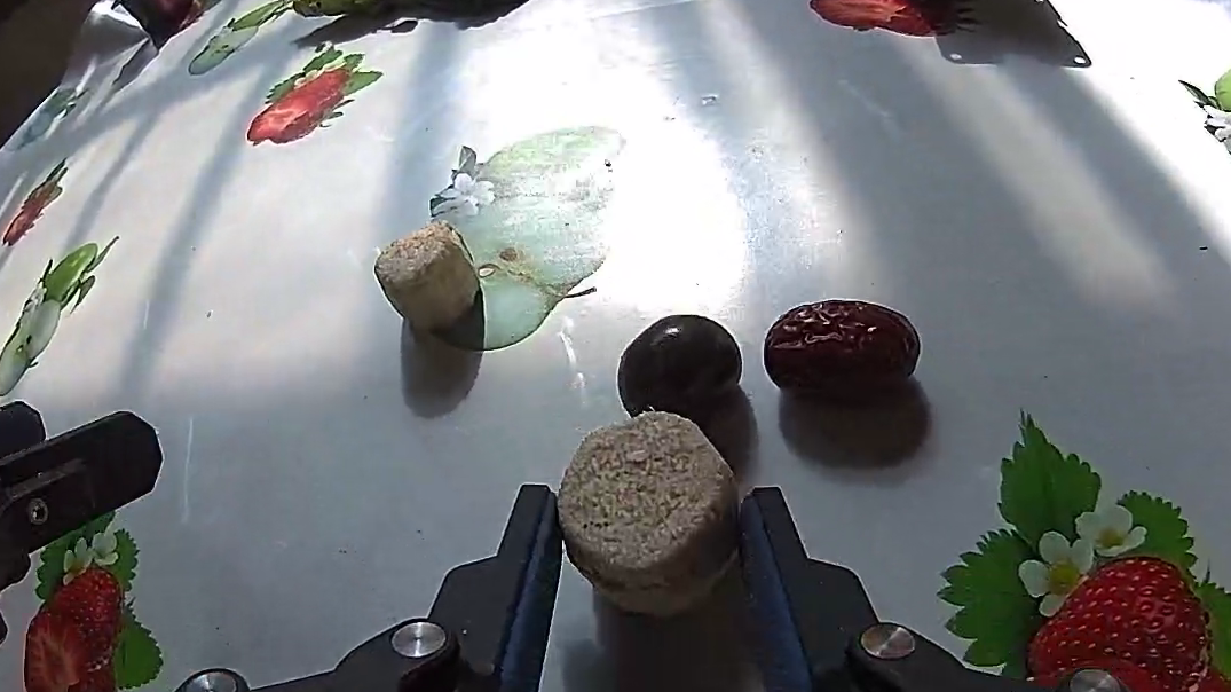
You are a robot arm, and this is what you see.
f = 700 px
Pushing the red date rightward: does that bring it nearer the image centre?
no

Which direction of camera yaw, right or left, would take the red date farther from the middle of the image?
left

